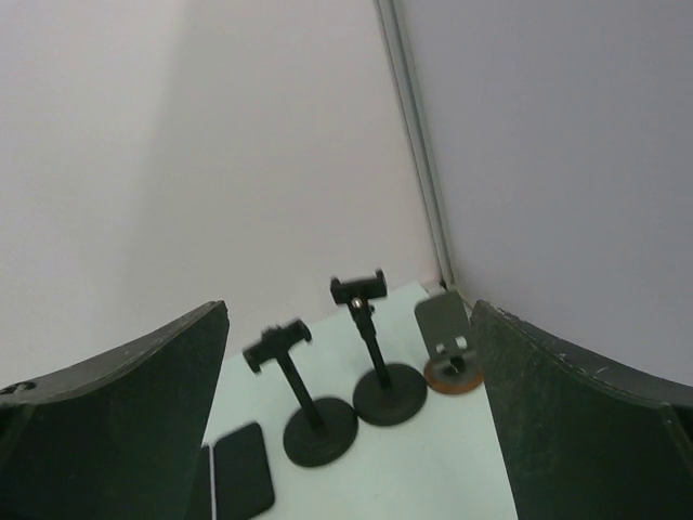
What's the distance from my viewpoint to point (34, 185) (cm)? Reply in plain English. It's 61.9 centimetres away.
Is the separation between point (665, 52) and the camera under 20 centimetres? (yes/no) no
In three-dimensional space, how far apart are point (665, 52) and point (473, 126) (cm)? Reply in plain English. About 28.0 centimetres apart.
What distance separates point (627, 296) from point (261, 120) (cm)? Reply in plain English. Looks like 54.5 centimetres.
Which is at less depth: point (473, 126) or point (147, 501)? Reply in plain English. Point (147, 501).
Looking from the camera, how much further away is point (261, 120) than point (627, 296) (cm)? Reply in plain English. Around 26.7 centimetres deeper.
please estimate depth for point (72, 170)
Report lengths in cm. Reply in plain English. The depth is 62.4 centimetres.
